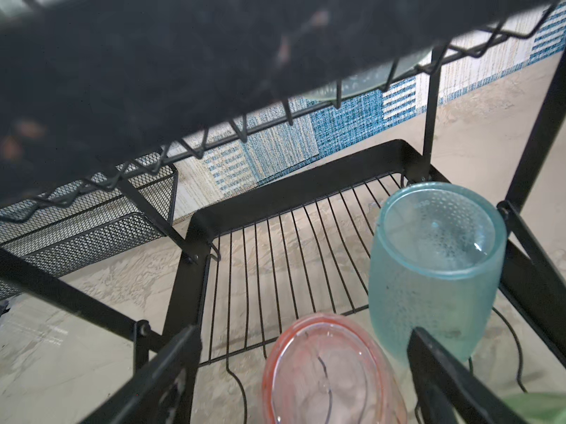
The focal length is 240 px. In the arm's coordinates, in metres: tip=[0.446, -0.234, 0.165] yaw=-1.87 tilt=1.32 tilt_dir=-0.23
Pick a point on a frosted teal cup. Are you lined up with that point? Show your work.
Frosted teal cup: pixel (436, 272)
Spot straight below the gripper: (348, 415)
Error right in the picture ≈ 0.060 m
Error up in the picture ≈ 0.023 m
Picture right, in the arm's axes = (cos(yaw), sin(yaw)) = (cos(-1.87), sin(-1.87)) = (-0.295, -0.956)
Picture up, in the arm's axes = (-sin(yaw), cos(yaw)) = (0.956, -0.295)
Move = error right · picture right + error up · picture up = 0.060 · (-0.295, -0.956) + 0.023 · (0.956, -0.295) = (0.004, -0.064) m
Target = tip + move = (0.446, -0.234) + (0.004, -0.064) = (0.450, -0.298) m
Length of the move = √(0.004² + (-0.064)²) = 0.064 m
Lined up (within 0.02 m)? 0.064 ≥ 0.02, so no
